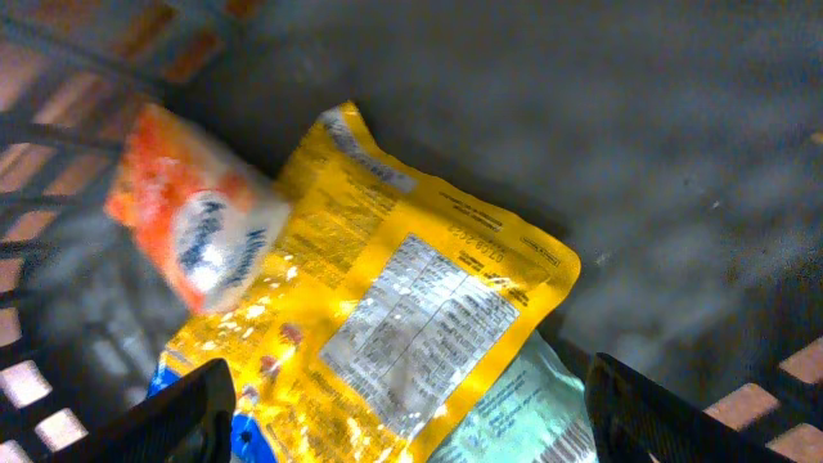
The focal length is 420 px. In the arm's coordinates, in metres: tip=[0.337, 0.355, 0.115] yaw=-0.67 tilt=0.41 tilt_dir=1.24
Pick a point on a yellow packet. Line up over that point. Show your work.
Yellow packet: at (406, 288)
Spot straight below the gripper: (436, 307)
Gap right in the picture ≈ -0.012 m
Gap up in the picture ≈ 0.007 m
Picture right, in the arm's axes = (cos(yaw), sin(yaw)) = (cos(-0.67), sin(-0.67)) = (0.784, -0.621)
Picture up, in the arm's axes = (-sin(yaw), cos(yaw)) = (0.621, 0.784)
Move = gap right * picture right + gap up * picture up = -0.012 * (0.784, -0.621) + 0.007 * (0.621, 0.784) = (-0.005, 0.013) m
New position = tip + move = (0.337, 0.355) + (-0.005, 0.013) = (0.332, 0.368) m
Distance to move = sqrt((-0.005)^2 + 0.013^2) = 0.014 m
Already lined up (within 0.02 m)? 0.014 < 0.02, so yes
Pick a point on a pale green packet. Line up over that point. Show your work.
Pale green packet: at (524, 425)
Spot straight below the gripper: (436, 307)
Gap right in the picture ≈ 0.034 m
Gap up in the picture ≈ -0.043 m
Picture right, in the arm's axes = (cos(yaw), sin(yaw)) = (cos(-0.67), sin(-0.67)) = (0.784, -0.621)
Picture up, in the arm's axes = (-sin(yaw), cos(yaw)) = (0.621, 0.784)
Move = gap right * picture right + gap up * picture up = 0.034 * (0.784, -0.621) + (-0.043) * (0.621, 0.784) = (0.000, -0.055) m
New position = tip + move = (0.337, 0.355) + (0.000, -0.055) = (0.337, 0.300) m
Distance to move = sqrt(0.000^2 + (-0.055)^2) = 0.055 m
Already lined up (within 0.02 m)? 0.055 >= 0.02, so no
